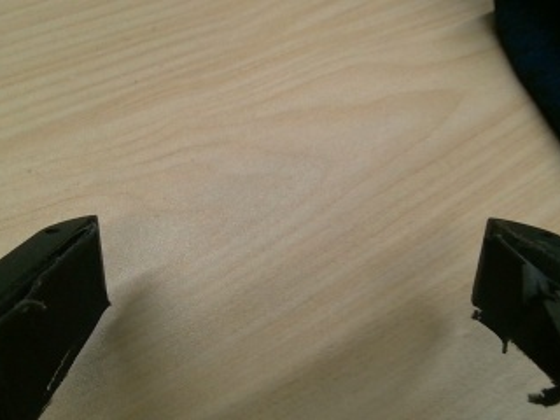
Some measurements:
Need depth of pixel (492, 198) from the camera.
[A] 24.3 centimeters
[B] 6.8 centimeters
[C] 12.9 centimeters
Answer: [C] 12.9 centimeters
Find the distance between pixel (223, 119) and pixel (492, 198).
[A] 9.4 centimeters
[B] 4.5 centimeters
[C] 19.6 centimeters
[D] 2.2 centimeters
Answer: [A] 9.4 centimeters
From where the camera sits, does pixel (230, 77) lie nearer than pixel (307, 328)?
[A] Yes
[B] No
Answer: [B] No
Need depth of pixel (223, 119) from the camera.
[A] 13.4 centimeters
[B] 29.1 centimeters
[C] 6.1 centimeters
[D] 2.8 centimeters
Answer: [A] 13.4 centimeters
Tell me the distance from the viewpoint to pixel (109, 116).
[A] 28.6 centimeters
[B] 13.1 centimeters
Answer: [B] 13.1 centimeters
